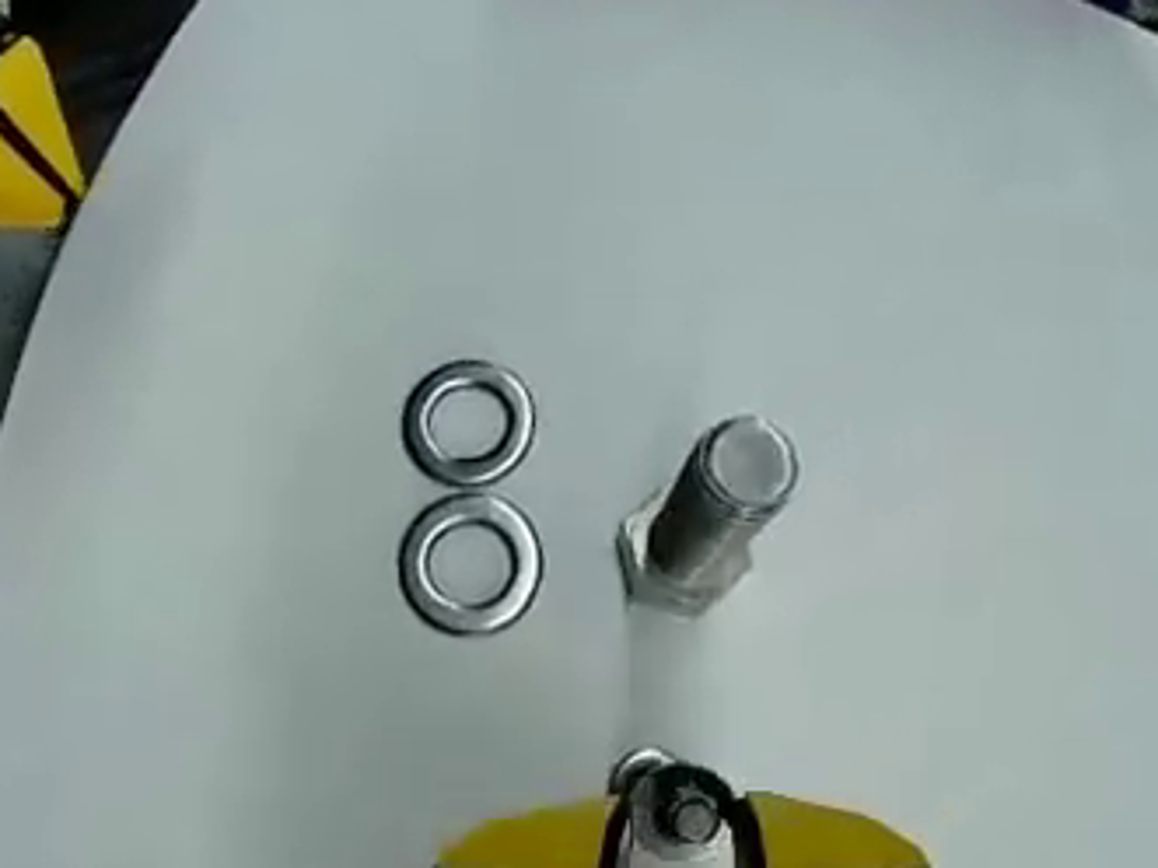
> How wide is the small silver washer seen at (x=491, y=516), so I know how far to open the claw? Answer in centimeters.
My estimate is 4 centimeters.
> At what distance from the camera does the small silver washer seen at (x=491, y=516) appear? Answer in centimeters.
The small silver washer seen at (x=491, y=516) sits about 18 centimeters away.
